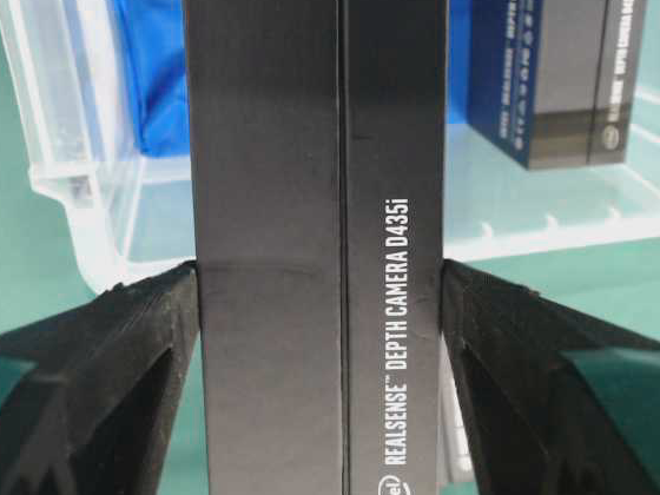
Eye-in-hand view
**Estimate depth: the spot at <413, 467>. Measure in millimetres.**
169 millimetres

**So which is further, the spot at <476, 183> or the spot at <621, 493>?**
the spot at <476, 183>

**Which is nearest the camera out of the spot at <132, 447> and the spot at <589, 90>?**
the spot at <132, 447>

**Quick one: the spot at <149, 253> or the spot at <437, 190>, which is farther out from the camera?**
the spot at <149, 253>

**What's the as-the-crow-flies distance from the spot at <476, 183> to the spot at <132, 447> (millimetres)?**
287 millimetres

